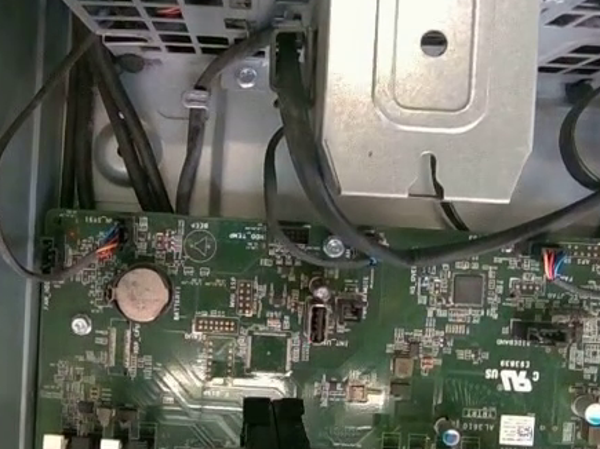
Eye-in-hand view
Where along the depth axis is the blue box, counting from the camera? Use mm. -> There isn't a blue box in this view.
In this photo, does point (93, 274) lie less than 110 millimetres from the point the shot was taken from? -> Nope
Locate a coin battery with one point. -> (142, 292)
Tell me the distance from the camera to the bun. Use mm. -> I can't spot any bun.
